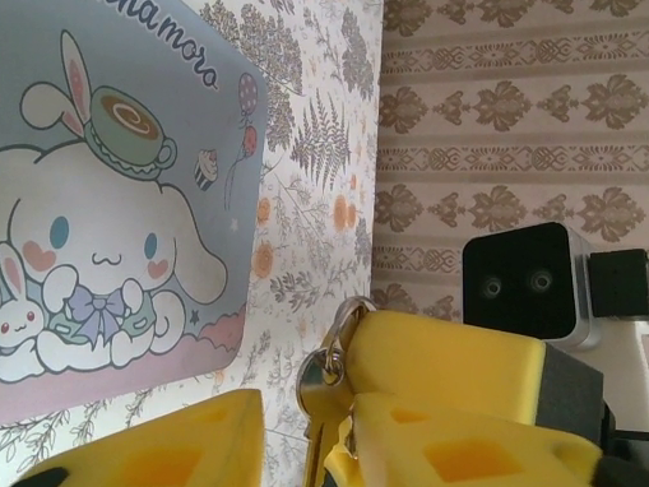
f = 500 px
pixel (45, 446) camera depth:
8 inches
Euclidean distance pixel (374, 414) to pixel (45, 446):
8 inches
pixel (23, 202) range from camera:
5 inches
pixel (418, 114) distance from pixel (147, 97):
23 inches
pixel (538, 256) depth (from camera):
7 inches
